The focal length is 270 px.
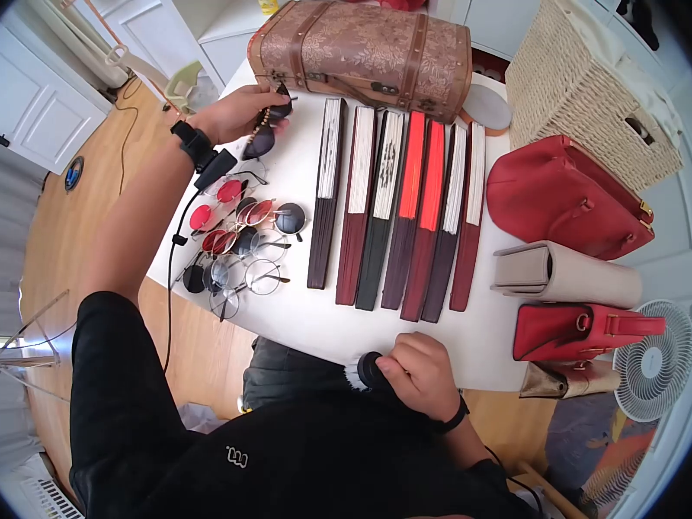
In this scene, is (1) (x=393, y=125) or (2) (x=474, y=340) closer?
(2) (x=474, y=340)

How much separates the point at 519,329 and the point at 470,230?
0.590ft

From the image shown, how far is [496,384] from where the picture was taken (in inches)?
13.37

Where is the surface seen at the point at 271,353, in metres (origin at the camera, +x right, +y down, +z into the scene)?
(-0.146, 0.188, 0.490)

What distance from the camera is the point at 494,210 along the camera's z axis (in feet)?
1.229

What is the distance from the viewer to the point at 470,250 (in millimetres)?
370

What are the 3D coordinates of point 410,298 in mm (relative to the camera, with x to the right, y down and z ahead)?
(91, 55, 367)

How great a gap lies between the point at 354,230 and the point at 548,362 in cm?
40.9

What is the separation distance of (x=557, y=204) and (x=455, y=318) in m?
0.222

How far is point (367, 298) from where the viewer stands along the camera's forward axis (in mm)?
370

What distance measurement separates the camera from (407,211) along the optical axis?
14.91 inches

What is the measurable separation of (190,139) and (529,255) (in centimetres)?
44.6

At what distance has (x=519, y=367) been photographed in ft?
1.135

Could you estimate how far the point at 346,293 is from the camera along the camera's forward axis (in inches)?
14.64

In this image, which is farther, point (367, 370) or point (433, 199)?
point (433, 199)

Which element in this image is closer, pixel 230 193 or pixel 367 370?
pixel 367 370

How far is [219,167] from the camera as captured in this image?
330mm

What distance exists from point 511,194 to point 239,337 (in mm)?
1092

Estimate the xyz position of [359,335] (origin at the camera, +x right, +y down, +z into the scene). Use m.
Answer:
(0.020, 0.108, 0.365)

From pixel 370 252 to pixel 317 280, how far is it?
3.34 inches

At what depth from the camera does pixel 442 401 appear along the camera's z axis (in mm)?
290
